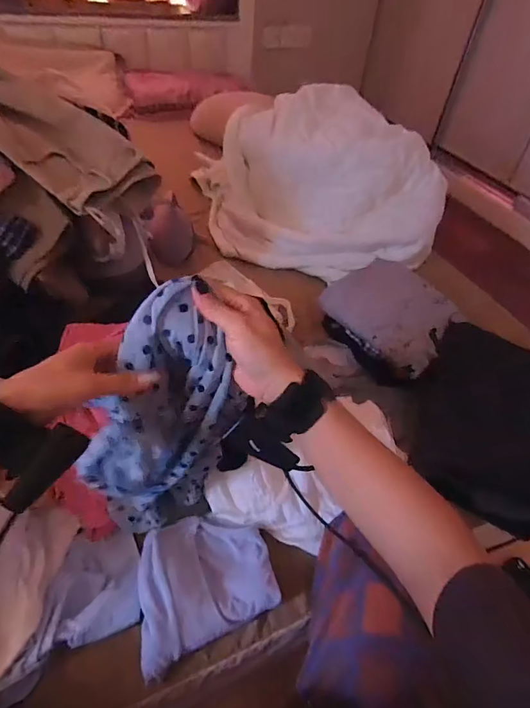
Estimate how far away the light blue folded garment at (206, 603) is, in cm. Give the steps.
Opposite edges: (156, 530), (156, 679)
Actual size ≈ 19.7 cm
Apparent size = 679 − 530 = 149 px
Focal length ≈ 420 px
Depth = focal length × actual size / apparent size = 420 × 19.7 / 149 = 55.5 cm
